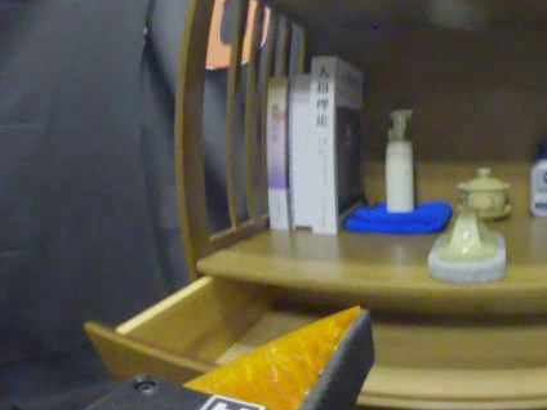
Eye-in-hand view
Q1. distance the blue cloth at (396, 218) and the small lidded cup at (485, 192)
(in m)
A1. approximately 0.143 metres

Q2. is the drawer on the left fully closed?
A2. no, the drawer is pulled open.

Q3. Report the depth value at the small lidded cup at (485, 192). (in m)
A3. approximately 0.547 metres

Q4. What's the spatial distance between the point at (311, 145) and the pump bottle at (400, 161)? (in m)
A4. approximately 0.161 metres

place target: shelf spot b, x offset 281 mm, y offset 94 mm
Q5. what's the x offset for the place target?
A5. 281 mm

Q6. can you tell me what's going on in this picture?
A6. a gripper with an orange pad is in front of a wooden shelf unit with an open drawer, and several household items sit on the shelf.

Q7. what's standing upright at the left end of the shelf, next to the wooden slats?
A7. a few books

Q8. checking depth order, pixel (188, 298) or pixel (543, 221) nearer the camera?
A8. pixel (188, 298)

